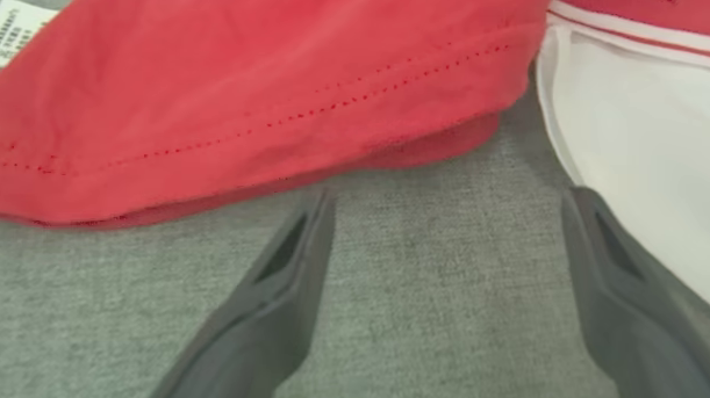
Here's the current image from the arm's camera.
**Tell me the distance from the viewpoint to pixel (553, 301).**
Maybe 13.4 centimetres.

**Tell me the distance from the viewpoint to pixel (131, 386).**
Maybe 12.5 centimetres.

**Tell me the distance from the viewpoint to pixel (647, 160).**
Maybe 15.3 centimetres.

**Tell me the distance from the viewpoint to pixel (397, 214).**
Maybe 14.8 centimetres.

